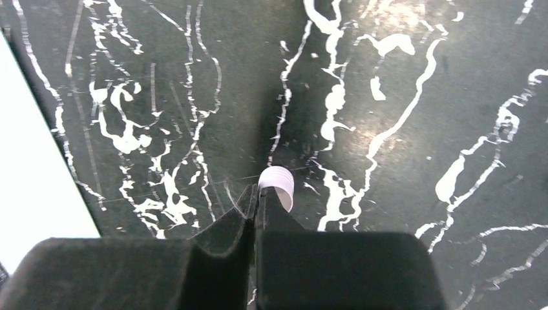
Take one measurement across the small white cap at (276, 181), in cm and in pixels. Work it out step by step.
Actual span: about 2.1 cm
Opposite edges: (263, 171), (293, 194)
Span in the image = sqrt((293 - 263)^2 + (194 - 171)^2) = 38 px
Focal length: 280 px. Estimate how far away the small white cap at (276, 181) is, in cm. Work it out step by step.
Distance = focal length * actual span / span in the image = 280 * 2.1 / 38 = 15.5 cm
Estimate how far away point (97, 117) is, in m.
0.161
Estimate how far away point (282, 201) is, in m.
0.153
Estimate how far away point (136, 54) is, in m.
0.140
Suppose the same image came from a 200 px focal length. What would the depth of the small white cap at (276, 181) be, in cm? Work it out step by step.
Distance = focal length * actual span / span in the image = 200 * 2.1 / 38 = 11.1 cm
